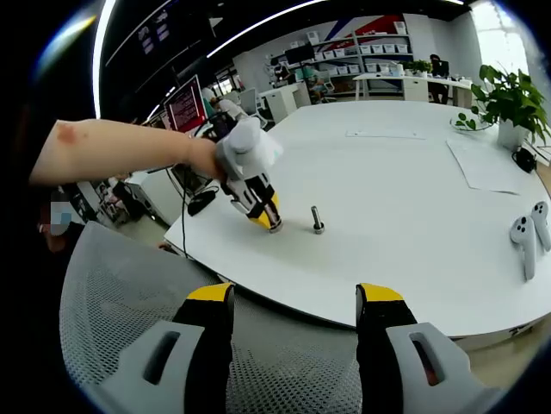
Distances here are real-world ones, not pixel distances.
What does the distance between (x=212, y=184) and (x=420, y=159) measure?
711 millimetres

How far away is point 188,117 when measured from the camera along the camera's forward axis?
692 millimetres

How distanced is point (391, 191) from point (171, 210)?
2425 millimetres

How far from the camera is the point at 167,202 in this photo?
197.2 centimetres

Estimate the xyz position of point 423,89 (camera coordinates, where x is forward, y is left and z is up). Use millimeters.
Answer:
(1753, -2076, 1795)

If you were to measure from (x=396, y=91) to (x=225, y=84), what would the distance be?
17.182ft

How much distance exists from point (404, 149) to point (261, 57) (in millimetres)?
6038

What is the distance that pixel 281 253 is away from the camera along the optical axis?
12.96 inches

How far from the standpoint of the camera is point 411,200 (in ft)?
1.028

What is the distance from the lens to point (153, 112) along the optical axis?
395.0 cm

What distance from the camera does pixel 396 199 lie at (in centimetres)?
32.9

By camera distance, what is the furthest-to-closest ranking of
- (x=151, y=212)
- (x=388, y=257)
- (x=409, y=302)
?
(x=151, y=212)
(x=388, y=257)
(x=409, y=302)

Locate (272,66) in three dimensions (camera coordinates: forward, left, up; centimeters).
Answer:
(429.6, 46.2, 420.6)

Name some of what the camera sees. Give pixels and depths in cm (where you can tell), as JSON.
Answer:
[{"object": "grey mesh chair", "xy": [121, 310]}, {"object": "potted plant", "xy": [508, 100]}, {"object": "stud", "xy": [317, 220], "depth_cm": 32.1}]

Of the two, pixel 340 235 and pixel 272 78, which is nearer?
pixel 340 235

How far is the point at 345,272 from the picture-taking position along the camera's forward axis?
0.857ft

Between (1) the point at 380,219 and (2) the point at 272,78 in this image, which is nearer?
(1) the point at 380,219

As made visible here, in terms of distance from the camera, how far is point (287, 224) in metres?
0.379
